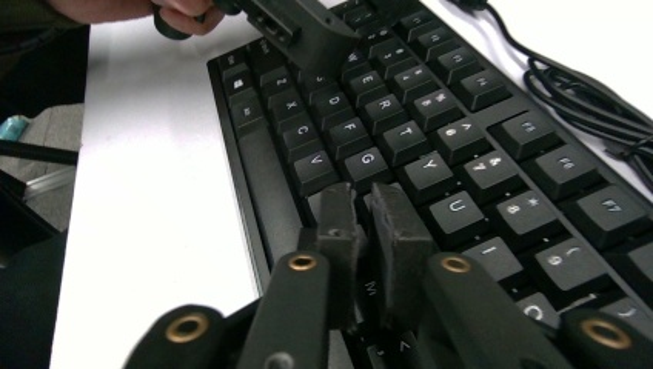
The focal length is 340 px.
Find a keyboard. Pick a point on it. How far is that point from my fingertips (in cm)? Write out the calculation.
Where the fingertips would meet: at (352, 210), depth ≈ 11.2 cm
Keyboard: at (401, 139), depth ≈ 13.4 cm
Ahead = object depth − fingertip depth = 13.4 − 11.2 = 2.2 cm
Right of the fingertips ≈ 2.1 cm
Down from the fingertips ≈ -2.7 cm
Straight-line distance = √(ahead² + right² + down²) = √(2.2² + 2.1² + (-2.7)²) = 4.1 cm
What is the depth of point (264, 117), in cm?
16.1
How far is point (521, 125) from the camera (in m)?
0.125
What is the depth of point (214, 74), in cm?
19.4
